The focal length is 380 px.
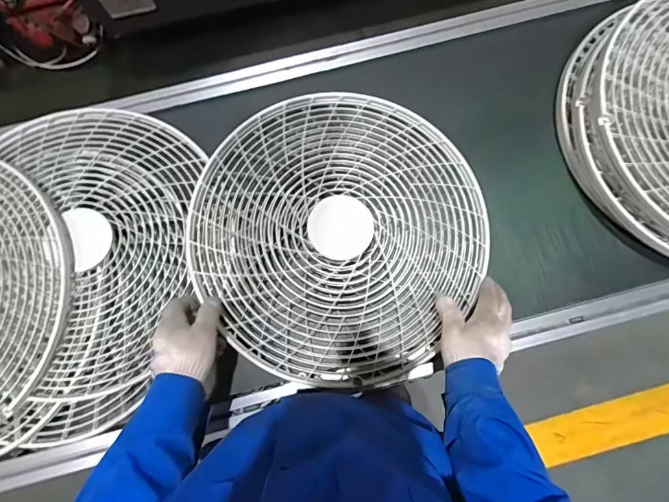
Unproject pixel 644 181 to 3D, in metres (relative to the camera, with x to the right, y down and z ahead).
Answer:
(0.444, -0.100, 0.539)

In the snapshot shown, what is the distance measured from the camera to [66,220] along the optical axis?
599mm

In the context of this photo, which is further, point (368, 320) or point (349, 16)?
point (349, 16)

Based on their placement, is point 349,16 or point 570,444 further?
point 349,16

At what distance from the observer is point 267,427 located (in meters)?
0.430

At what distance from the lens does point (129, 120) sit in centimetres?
64.6

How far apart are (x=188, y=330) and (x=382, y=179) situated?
0.363 m

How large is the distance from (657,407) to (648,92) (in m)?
1.370

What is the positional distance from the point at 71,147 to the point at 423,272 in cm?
60.5

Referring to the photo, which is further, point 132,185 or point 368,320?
point 132,185

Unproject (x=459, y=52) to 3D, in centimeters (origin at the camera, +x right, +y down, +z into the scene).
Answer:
(25.5, -40.5, 76.7)

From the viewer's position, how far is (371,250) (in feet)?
1.914

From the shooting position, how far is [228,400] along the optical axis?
596 mm

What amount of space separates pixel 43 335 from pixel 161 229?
21.7 cm

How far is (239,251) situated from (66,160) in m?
0.327

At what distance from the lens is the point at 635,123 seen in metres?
0.553

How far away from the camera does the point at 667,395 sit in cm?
140.9

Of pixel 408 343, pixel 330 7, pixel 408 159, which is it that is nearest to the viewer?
pixel 408 343

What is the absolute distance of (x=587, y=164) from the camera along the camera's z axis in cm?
59.9

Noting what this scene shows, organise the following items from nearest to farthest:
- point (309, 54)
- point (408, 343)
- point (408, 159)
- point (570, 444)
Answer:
point (408, 343) < point (408, 159) < point (309, 54) < point (570, 444)

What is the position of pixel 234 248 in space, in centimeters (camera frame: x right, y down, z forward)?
(-15.3, -0.4, 59.4)

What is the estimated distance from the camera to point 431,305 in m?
0.568

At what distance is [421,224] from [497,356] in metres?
0.218
